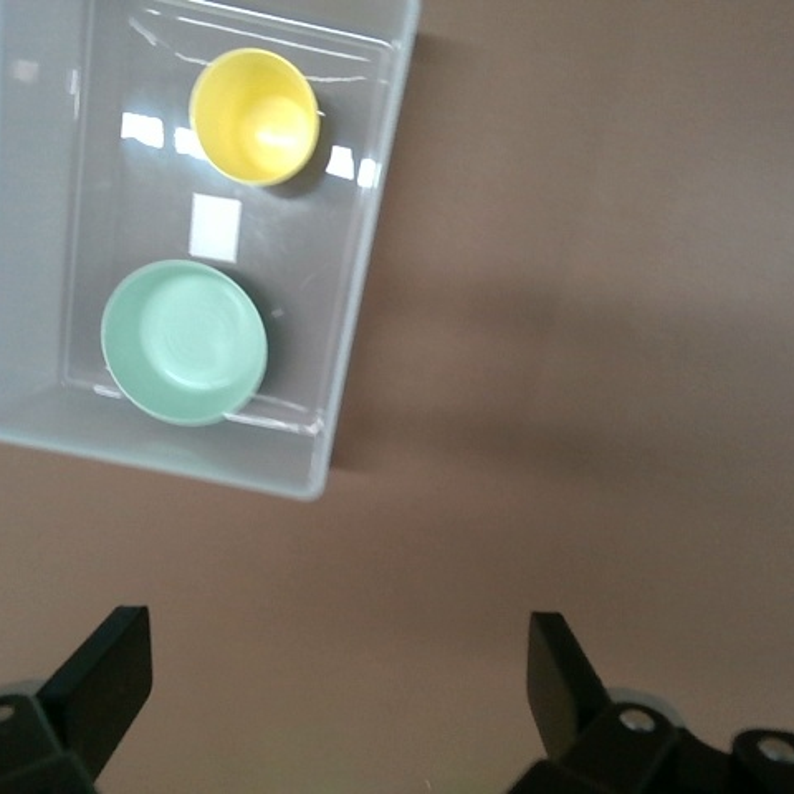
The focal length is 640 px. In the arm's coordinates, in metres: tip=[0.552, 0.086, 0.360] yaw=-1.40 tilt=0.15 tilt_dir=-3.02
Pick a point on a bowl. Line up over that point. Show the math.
Bowl: pixel (184, 339)
Spot straight below the gripper: (372, 375)
Error right in the image: about -0.148 m
Error up in the image: about 0.033 m
Image right, in the arm's axes = (cos(yaw), sin(yaw)) = (cos(-1.40), sin(-1.40)) = (0.170, -0.985)
Image up, in the arm's axes = (-sin(yaw), cos(yaw)) = (0.985, 0.170)
Move = error right * image right + error up * image up = -0.148 * (0.170, -0.985) + 0.033 * (0.985, 0.170) = (0.007, 0.151) m
New position = tip + move = (0.552, 0.086) + (0.007, 0.151) = (0.559, 0.237) m
Length of the move = sqrt(0.007^2 + 0.151^2) = 0.151 m
Lined up before the move (within 0.02 m)? 0.151 >= 0.02, so no
